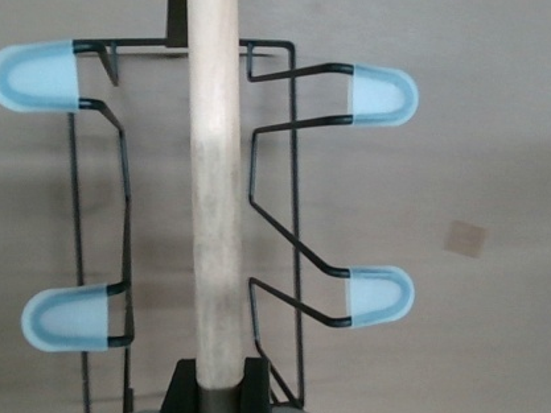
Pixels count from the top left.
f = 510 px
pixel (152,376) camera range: 360 millimeters
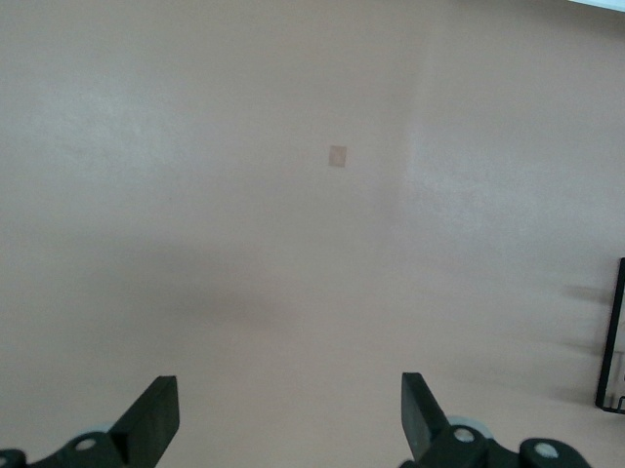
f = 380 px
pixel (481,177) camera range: 543 millimeters
